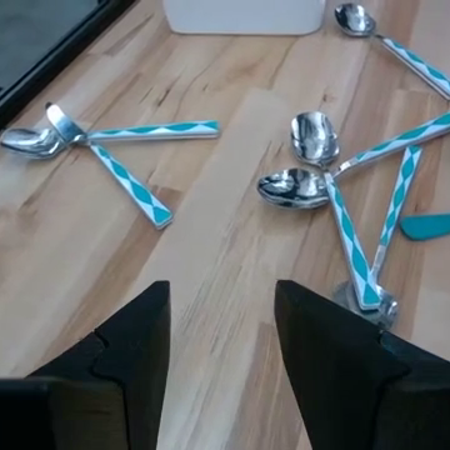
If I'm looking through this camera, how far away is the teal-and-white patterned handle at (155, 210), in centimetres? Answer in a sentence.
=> The range from the camera to the teal-and-white patterned handle at (155, 210) is 30.9 centimetres.
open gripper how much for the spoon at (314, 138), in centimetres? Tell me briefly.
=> The breadth of the spoon at (314, 138) is about 3.5 centimetres.
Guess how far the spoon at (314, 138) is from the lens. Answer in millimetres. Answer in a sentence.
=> The spoon at (314, 138) lies at roughly 322 millimetres from the camera.
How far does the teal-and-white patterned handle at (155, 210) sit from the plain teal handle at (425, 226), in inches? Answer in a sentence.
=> The straight-line distance between the plain teal handle at (425, 226) and the teal-and-white patterned handle at (155, 210) is 7.5 inches.
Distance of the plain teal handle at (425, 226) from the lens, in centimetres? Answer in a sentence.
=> The distance between the lens and the plain teal handle at (425, 226) is 27.5 centimetres.
